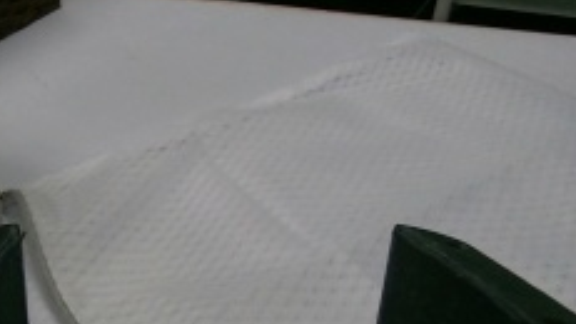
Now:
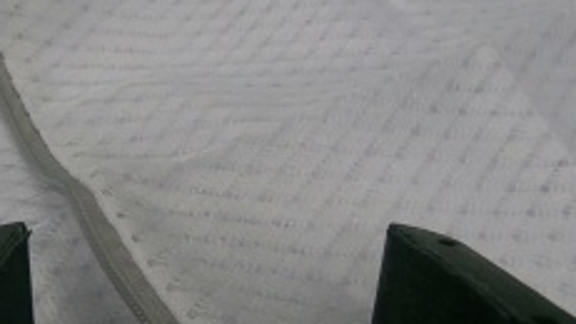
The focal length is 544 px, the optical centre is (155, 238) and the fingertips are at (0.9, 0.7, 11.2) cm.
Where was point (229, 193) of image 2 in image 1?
out of view
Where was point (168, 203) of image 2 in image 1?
out of view
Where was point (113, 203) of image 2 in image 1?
out of view
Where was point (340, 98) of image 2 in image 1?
[259, 289]
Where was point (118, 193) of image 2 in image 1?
out of view
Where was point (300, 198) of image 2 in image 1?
out of view
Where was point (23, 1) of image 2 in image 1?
[66, 250]
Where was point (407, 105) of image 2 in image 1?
[299, 290]
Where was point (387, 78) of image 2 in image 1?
[285, 275]
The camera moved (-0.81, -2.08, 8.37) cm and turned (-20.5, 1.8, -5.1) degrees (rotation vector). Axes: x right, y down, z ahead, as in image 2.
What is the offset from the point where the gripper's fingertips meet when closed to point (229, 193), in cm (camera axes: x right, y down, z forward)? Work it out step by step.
In image 1: out of view, so can't triangulate
Estimated depth ≈ 12.2 cm
Right of the camera = (x − centre x) × depth ÷ focal length = (229 − 155) × 12.2 ÷ 544 = 1.7 cm
Down from the camera = (y − centre y) × depth ÷ focal length = (193 − 238) × 12.2 ÷ 544 = -1.0 cm
Offset = (right, down, depth) − fingertips = (1.7, -1.0, 12.2) − (0.9, 0.7, 11.2) = (0.8, -1.7, 1.0) cm
Would closing now pinch that exact spot? maybe
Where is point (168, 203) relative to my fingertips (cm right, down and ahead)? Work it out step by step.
In image 1: out of view, so can't triangulate
Estimated depth ≈ 12.0 cm
Right of the camera = (x − centre x) × depth ÷ focal length = (168 − 155) × 12.0 ÷ 544 = 0.3 cm
Down from the camera = (y − centre y) × depth ÷ focal length = (203 − 238) × 12.0 ÷ 544 = -0.8 cm
Offset = (right, down, depth) − fingertips = (0.3, -0.8, 12.0) − (0.9, 0.7, 11.2) = (-0.6, -1.5, 0.8) cm
Would closing now pinch that exact spot? maybe
